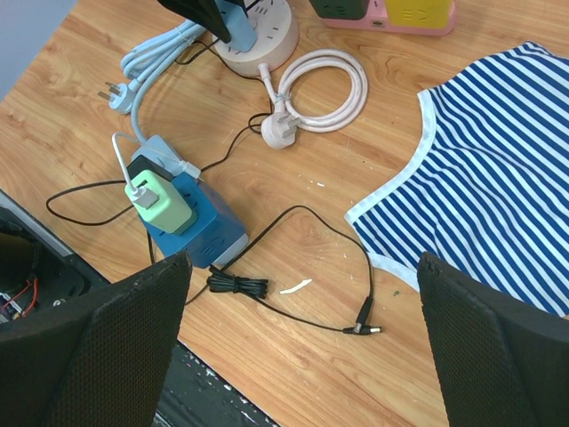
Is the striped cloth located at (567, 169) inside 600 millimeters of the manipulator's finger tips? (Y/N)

Y.

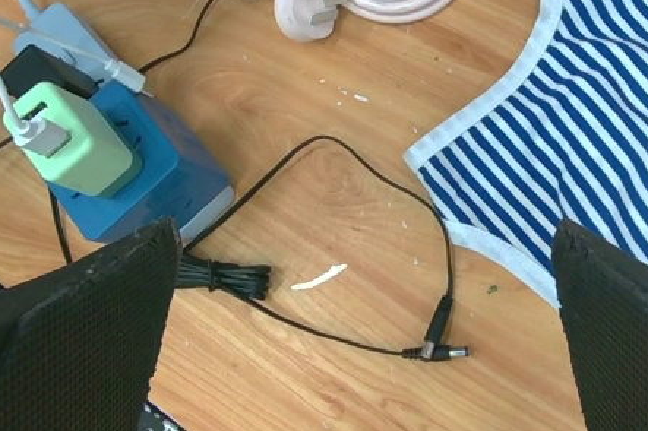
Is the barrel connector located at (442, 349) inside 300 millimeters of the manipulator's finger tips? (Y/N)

Y.

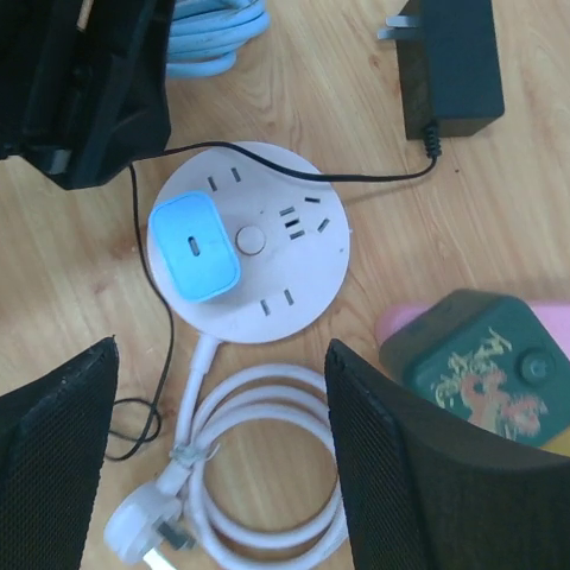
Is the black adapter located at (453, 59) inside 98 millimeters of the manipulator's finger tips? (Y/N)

N.

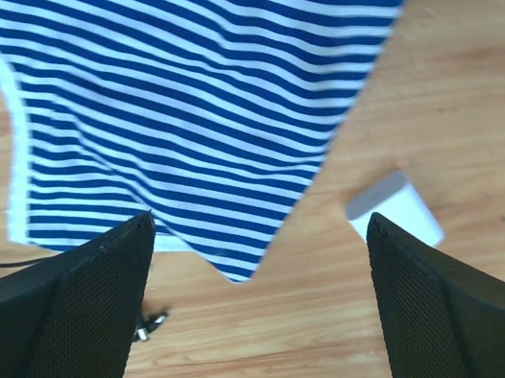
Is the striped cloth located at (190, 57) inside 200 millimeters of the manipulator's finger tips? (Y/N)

Y.

